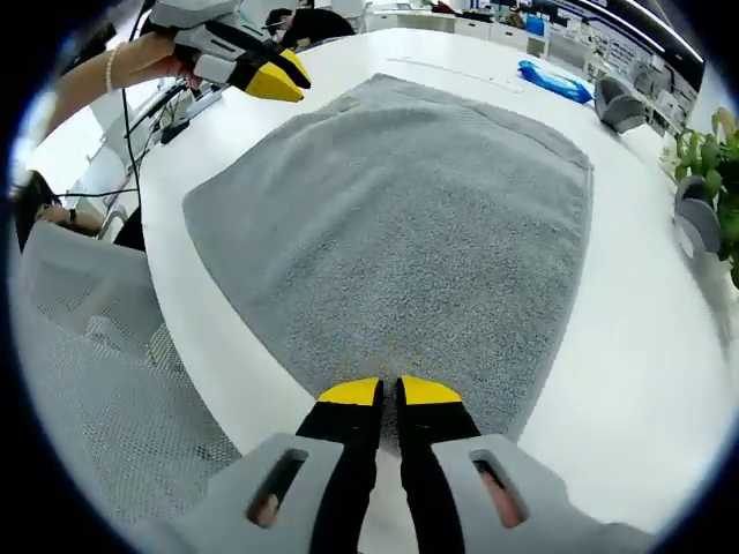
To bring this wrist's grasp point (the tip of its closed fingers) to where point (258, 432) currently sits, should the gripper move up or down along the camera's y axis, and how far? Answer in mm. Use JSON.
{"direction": "down", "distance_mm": 50}

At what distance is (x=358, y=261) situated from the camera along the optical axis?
0.16 metres

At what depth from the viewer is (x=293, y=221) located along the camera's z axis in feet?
0.60

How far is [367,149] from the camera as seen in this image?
21.6cm

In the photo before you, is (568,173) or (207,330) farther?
(568,173)

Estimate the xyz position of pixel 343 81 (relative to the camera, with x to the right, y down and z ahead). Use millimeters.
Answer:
(-67, -327, 328)

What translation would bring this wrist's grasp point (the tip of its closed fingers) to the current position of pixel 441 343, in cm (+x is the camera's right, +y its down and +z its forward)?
(2.3, -1.3, 0.7)

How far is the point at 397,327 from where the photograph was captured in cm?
14.0

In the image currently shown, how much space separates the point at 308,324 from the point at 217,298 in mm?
87

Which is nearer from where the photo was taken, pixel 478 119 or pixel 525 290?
pixel 525 290

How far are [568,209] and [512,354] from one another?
14.7 cm

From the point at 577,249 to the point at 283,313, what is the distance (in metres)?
0.23

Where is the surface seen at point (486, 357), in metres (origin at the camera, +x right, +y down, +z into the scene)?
(0.061, 0.051, 0.128)

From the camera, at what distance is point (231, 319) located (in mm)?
153

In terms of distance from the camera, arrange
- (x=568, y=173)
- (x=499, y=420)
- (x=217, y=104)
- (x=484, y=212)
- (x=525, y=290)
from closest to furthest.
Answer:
1. (x=499, y=420)
2. (x=525, y=290)
3. (x=484, y=212)
4. (x=568, y=173)
5. (x=217, y=104)

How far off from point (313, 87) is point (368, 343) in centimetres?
42.9

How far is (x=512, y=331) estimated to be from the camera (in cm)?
13.2

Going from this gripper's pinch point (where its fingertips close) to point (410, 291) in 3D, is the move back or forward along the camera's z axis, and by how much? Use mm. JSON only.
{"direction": "forward", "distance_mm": 22}

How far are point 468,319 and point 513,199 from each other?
0.369ft

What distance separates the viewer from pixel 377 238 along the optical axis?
6.64 inches

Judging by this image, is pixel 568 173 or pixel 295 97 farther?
pixel 568 173

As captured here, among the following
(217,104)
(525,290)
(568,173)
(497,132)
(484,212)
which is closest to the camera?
(525,290)

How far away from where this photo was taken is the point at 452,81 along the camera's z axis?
0.997 feet

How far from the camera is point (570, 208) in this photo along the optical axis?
171 mm

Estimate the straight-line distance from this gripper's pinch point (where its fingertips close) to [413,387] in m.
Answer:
0.03

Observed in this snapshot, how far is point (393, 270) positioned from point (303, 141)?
0.619 feet

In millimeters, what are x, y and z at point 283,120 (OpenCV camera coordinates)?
(-138, -208, 275)
